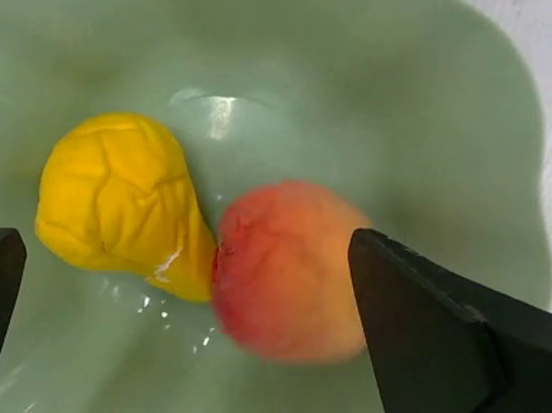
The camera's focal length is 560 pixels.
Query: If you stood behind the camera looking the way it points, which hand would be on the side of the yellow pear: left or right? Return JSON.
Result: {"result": "left"}
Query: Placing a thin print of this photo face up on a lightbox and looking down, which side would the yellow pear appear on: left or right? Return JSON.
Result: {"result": "left"}
